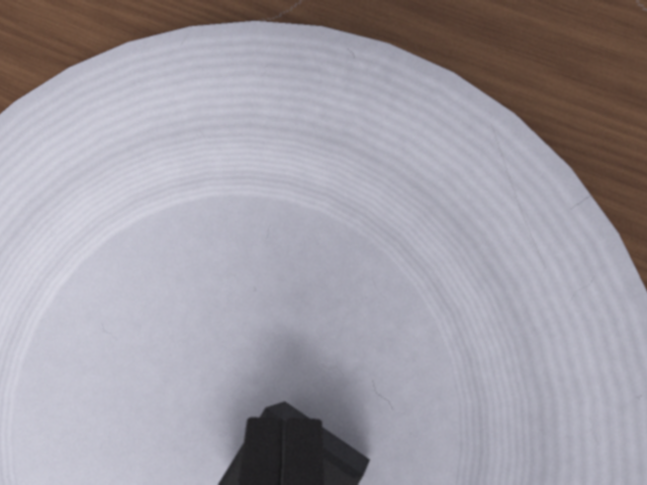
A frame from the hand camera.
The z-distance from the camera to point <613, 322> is 134 millimetres.
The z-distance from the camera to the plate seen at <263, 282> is 157 millimetres.
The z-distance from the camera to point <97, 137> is 162 millimetres.
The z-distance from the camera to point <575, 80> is 160 millimetres.
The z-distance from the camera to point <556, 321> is 138 millimetres.
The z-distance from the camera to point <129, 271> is 162 millimetres.
